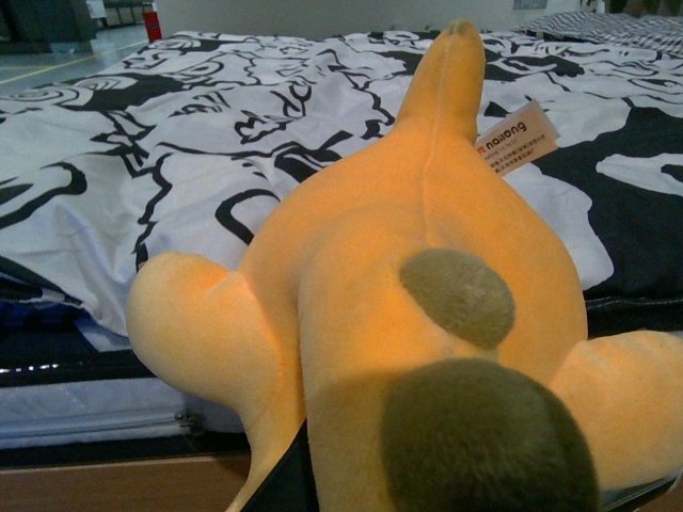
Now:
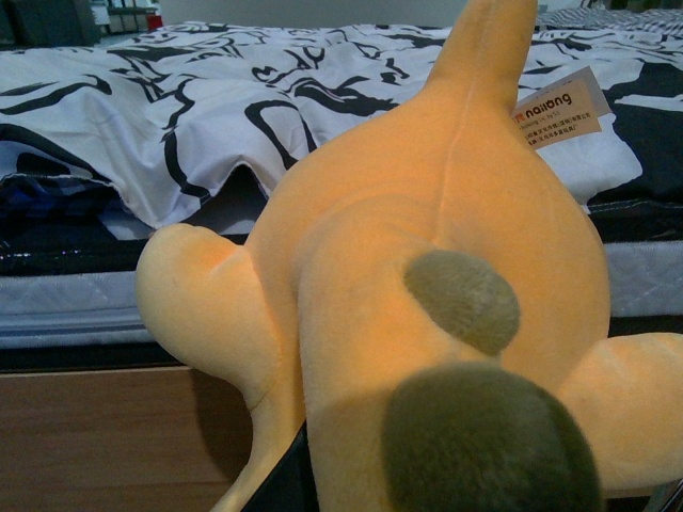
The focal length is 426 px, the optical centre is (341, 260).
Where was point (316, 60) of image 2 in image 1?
[302, 99]
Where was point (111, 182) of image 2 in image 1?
[82, 304]
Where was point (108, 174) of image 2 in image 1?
[79, 294]
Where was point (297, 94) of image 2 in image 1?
[276, 164]
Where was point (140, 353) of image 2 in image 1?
[121, 449]
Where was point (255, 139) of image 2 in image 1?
[226, 249]
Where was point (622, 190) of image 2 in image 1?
[594, 291]
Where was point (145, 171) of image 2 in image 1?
[117, 285]
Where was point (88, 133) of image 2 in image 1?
[59, 250]
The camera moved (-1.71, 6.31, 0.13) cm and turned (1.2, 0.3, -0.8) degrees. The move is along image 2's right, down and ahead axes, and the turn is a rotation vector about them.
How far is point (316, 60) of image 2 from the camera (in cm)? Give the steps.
Same point in image 1: (302, 99)
Lens distortion: small
Without the rotation = (302, 99) rotated by (-1.2, -0.3, 0.8) degrees = (302, 109)
Parallax in y = 109 - 60 = 49 px
Pixels from centre = 109 - 260 = -151 px
Depth = (focal length * move down - pixels from centre * move ahead) / parallax = (426 * 6.31 - (-151) * 0.13) / 49 = (2688.06 - (-19.63)) / 49 = 2707.69 / 49 = 55.3 cm
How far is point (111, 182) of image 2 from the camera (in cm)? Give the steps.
Same point in image 1: (82, 304)
Lens distortion: small
Without the rotation = (82, 304) rotated by (-1.2, -0.3, 0.8) degrees = (78, 310)
Parallax in y = 310 - 182 = 128 px
Pixels from centre = 310 - 260 = 50 px
Depth = (focal length * move down - pixels from centre * move ahead) / parallax = (426 * 6.31 - 50 * 0.13) / 128 = (2688.06 - 6.5) / 128 = 2681.56 / 128 = 20.9 cm
